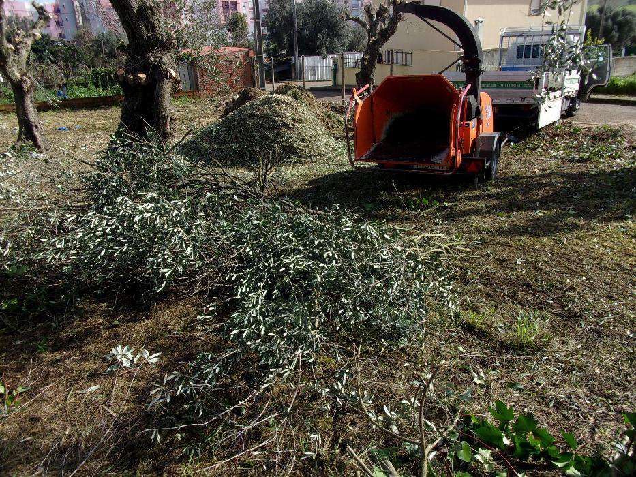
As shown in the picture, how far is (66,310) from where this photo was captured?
3.61 metres

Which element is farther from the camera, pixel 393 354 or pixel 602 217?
pixel 602 217

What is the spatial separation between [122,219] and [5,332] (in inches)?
58.3

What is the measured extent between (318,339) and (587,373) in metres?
1.75

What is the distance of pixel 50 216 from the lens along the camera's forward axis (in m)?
3.57

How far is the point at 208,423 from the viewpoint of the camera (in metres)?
2.64

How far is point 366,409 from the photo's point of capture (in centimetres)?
244

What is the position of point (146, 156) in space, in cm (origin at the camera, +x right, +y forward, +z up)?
(-146, 391, 70)

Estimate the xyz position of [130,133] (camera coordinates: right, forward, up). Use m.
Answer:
(-2.46, 6.03, 1.38)

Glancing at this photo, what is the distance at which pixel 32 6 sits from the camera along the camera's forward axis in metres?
11.5

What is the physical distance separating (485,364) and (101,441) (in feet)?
7.90

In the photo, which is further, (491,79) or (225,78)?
(225,78)

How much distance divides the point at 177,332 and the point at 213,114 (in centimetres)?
1224

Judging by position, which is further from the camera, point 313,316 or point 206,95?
point 206,95

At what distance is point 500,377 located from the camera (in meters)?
2.96

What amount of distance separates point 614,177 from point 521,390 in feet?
17.6

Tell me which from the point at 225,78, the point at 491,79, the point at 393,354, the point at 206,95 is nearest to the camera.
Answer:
the point at 393,354

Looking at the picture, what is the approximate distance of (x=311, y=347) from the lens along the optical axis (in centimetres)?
286

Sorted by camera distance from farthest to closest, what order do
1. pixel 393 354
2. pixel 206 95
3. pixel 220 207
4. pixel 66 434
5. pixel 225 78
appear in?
pixel 206 95, pixel 225 78, pixel 220 207, pixel 393 354, pixel 66 434

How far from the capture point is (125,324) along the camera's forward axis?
363 cm

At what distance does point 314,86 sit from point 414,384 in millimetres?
27167

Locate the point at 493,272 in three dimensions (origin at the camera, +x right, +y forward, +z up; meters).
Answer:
(1.63, 4.25, -0.32)

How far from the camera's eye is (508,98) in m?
9.40
